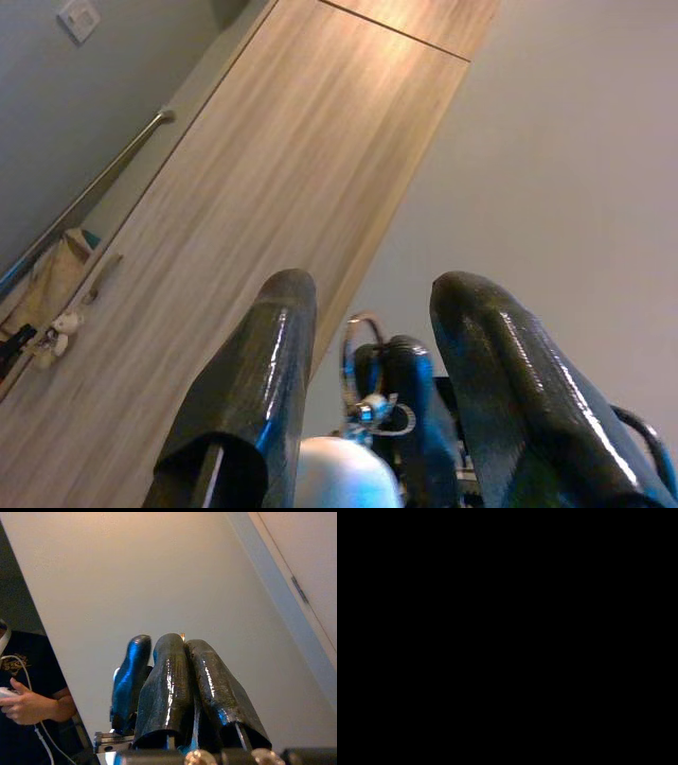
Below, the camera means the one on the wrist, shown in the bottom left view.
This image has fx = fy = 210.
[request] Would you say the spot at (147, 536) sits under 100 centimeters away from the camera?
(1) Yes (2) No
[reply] 1
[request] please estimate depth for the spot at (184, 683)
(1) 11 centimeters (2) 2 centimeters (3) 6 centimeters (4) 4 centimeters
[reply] 3
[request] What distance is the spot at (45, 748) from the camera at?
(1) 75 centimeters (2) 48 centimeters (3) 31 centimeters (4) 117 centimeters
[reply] 1
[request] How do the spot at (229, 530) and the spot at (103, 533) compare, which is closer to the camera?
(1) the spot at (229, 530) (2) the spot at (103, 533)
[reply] 2
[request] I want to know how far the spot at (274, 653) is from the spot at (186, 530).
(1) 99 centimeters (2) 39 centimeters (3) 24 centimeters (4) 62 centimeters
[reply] 4
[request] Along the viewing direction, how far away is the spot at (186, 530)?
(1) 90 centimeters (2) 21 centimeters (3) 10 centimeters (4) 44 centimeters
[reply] 1
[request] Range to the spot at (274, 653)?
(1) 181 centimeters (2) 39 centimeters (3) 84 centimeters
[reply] 3
